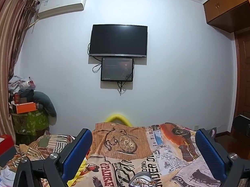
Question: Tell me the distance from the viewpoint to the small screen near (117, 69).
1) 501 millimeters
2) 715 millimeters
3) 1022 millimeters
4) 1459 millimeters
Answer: 4) 1459 millimeters

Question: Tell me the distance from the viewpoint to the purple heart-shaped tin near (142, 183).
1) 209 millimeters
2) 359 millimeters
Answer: 2) 359 millimeters

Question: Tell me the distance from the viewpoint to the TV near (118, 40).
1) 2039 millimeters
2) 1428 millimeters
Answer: 2) 1428 millimeters

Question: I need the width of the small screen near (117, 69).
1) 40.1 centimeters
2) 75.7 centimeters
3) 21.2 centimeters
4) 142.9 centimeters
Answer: 1) 40.1 centimeters

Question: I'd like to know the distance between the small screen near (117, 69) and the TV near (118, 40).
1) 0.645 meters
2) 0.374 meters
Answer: 2) 0.374 meters

